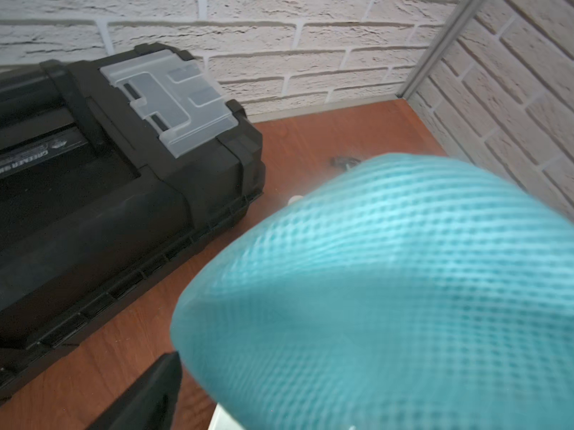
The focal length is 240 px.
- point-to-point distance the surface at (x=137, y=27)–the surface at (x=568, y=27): 0.728 m.
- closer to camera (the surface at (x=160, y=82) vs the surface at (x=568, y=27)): The surface at (x=160, y=82).
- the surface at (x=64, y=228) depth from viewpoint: 0.182 m.
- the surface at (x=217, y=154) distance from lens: 0.252 m.
